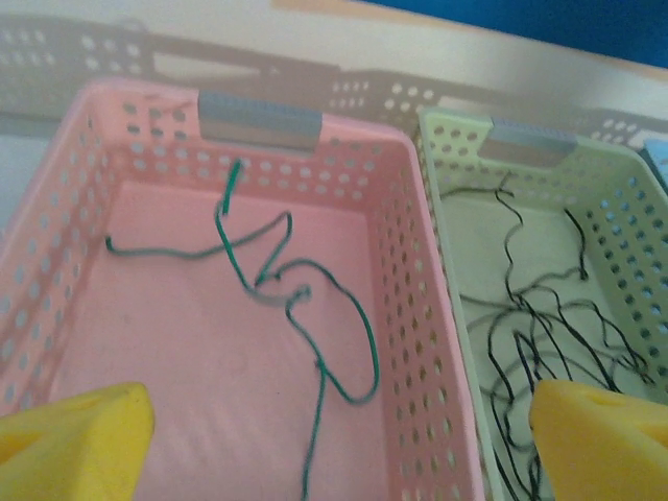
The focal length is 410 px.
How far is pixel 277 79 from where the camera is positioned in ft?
1.08

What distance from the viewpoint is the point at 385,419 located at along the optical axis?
25.0 cm

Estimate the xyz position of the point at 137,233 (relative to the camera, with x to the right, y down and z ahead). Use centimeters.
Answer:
(-13.5, -1.1, 28.0)

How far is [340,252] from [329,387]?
10.2cm

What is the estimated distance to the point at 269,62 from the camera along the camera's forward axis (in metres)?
0.32

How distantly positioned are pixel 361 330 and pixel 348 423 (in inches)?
2.41

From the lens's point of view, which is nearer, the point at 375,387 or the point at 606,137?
the point at 375,387

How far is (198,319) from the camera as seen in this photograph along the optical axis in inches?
10.19

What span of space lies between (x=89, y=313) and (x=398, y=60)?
0.935 ft

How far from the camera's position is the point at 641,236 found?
0.34 meters

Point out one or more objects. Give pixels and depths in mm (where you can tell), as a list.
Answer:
- green cable (275, 299)
- pink basket (407, 260): 258 mm

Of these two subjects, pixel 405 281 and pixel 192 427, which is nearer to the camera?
pixel 192 427

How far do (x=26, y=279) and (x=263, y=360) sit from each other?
0.431 ft

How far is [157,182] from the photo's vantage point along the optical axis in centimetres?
30.1

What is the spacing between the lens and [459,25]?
305 millimetres

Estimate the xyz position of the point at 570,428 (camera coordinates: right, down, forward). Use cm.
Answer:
(4.6, 3.5, 8.0)

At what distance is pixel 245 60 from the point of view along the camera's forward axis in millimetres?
313

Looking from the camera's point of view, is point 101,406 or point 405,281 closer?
point 101,406
